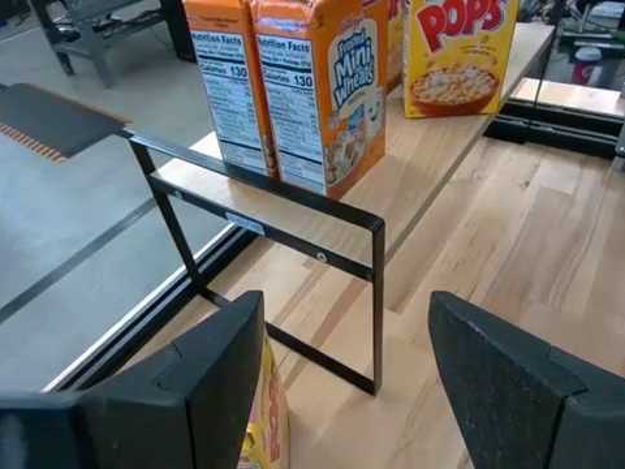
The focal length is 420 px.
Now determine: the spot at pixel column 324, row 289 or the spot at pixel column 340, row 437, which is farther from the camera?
The spot at pixel column 324, row 289 is further away.
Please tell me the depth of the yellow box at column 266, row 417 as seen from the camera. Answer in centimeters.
23.1 cm from the camera.
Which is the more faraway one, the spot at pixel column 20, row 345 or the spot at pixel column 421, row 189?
The spot at pixel column 20, row 345, by depth.
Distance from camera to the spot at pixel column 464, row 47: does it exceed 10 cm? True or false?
True
